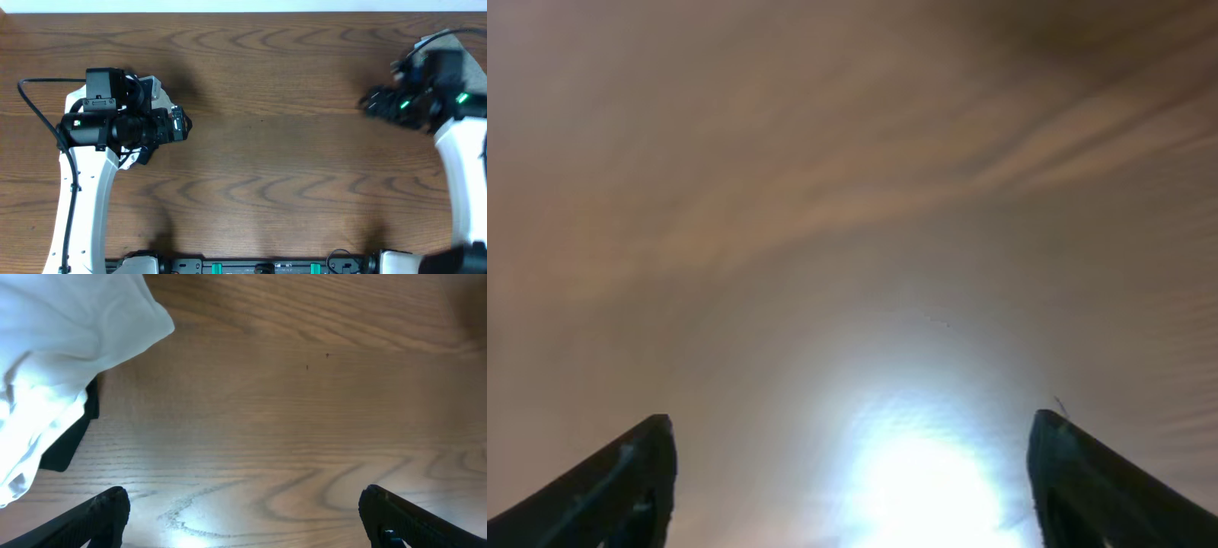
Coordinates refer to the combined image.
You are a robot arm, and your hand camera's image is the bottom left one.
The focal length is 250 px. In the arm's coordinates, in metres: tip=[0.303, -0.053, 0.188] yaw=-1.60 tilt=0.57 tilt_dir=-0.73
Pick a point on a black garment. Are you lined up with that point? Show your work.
Black garment: at (71, 437)
Spot straight below the gripper: (177, 434)
Offset right in the picture ≈ -0.094 m
Offset up in the picture ≈ 0.005 m
Picture right, in the arm's axes = (cos(yaw), sin(yaw)) = (cos(-1.60), sin(-1.60)) = (-0.029, -1.000)
Picture up, in the arm's axes = (-sin(yaw), cos(yaw)) = (1.000, -0.029)
Move = offset right · picture right + offset up · picture up = -0.094 · (-0.029, -1.000) + 0.005 · (1.000, -0.029) = (0.008, 0.094) m
New position = tip + move = (0.303, -0.053) + (0.008, 0.094) = (0.311, 0.041) m
Length of the move = √(0.008² + 0.094²) = 0.094 m
Lined up (within 0.02 m)? 0.094 ≥ 0.02, so no
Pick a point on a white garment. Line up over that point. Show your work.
White garment: at (61, 350)
Spot straight below the gripper: (177, 434)
Offset right in the picture ≈ -0.074 m
Offset up in the picture ≈ 0.061 m
Picture right, in the arm's axes = (cos(yaw), sin(yaw)) = (cos(-1.60), sin(-1.60)) = (-0.029, -1.000)
Picture up, in the arm's axes = (-sin(yaw), cos(yaw)) = (1.000, -0.029)
Move = offset right · picture right + offset up · picture up = -0.074 · (-0.029, -1.000) + 0.061 · (1.000, -0.029) = (0.063, 0.072) m
New position = tip + move = (0.303, -0.053) + (0.063, 0.072) = (0.366, 0.019) m
Length of the move = √(0.063² + 0.072²) = 0.096 m
Lined up before the move (within 0.02 m)? 0.096 ≥ 0.02, so no
